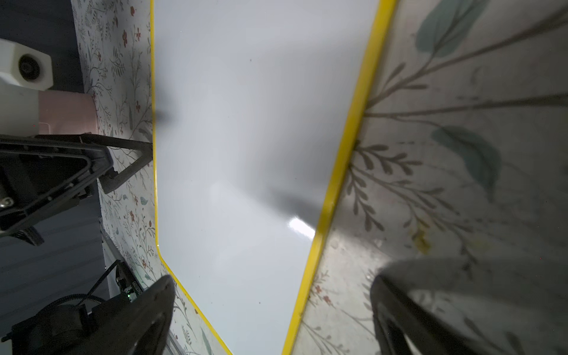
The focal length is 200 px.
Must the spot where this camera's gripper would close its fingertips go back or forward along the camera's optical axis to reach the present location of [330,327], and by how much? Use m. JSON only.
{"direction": "forward", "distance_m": 0.020}

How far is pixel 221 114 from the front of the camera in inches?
5.80

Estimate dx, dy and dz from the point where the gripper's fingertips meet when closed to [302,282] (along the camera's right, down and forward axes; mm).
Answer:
(16, 12, 28)

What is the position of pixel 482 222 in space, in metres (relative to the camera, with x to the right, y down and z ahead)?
(0.072, 0.016, 0.069)

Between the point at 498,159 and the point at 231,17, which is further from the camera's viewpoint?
the point at 231,17

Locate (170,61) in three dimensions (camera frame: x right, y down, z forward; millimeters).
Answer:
(-95, -96, 181)

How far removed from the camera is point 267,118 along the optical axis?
12.1 centimetres

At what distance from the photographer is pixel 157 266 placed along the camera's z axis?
291 mm

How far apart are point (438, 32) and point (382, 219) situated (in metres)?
0.068

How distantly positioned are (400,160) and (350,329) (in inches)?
3.44

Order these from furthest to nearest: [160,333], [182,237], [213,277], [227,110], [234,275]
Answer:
[182,237], [213,277], [234,275], [227,110], [160,333]

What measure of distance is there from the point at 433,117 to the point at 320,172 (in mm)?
51

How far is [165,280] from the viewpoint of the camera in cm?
8.9

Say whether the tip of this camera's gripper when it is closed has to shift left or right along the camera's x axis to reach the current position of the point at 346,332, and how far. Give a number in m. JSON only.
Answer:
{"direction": "right", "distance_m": 0.039}

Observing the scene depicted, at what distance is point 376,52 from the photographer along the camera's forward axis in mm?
81

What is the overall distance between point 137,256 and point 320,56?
41.3 cm

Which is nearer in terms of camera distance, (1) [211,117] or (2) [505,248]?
(2) [505,248]

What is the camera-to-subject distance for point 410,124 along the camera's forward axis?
7.8cm

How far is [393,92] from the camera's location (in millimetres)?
80

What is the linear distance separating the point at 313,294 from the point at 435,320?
0.191 feet

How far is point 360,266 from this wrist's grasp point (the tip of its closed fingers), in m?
0.043

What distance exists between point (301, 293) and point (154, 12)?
25.8cm

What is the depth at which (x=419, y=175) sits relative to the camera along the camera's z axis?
78mm

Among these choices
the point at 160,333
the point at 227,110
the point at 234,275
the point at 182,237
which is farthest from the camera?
the point at 182,237

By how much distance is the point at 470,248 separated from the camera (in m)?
0.072

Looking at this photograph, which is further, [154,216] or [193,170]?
[154,216]

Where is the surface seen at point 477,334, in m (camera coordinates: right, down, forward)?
(0.075, 0.055, 0.074)
